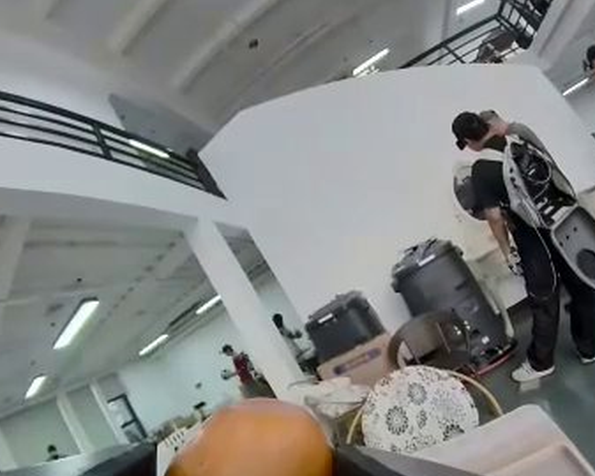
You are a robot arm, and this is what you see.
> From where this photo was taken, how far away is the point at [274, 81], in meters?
approx. 6.13 meters
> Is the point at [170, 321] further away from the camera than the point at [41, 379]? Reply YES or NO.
YES
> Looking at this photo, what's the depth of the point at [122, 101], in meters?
approx. 3.19 meters
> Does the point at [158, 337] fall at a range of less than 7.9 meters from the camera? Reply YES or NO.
YES
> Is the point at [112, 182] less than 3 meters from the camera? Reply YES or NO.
YES
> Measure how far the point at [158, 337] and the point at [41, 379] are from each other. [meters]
approx. 2.32 meters
